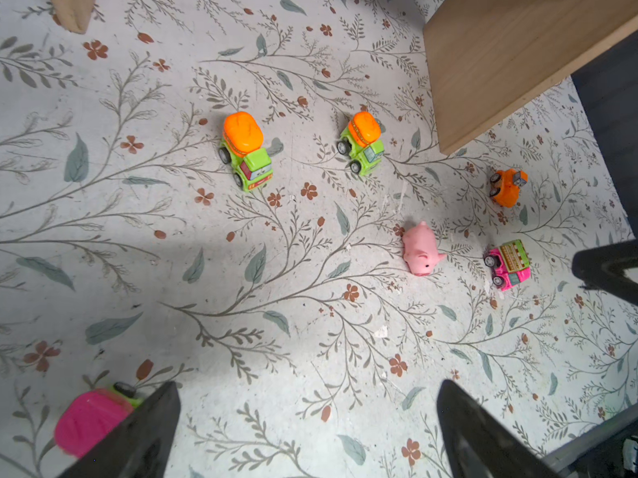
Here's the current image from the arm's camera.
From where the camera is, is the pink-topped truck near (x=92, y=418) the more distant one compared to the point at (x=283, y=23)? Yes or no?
no

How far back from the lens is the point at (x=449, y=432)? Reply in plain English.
Along the camera's viewing axis, the point at (x=449, y=432) is 3.5in out.

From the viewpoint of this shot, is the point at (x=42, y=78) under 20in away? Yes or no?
yes

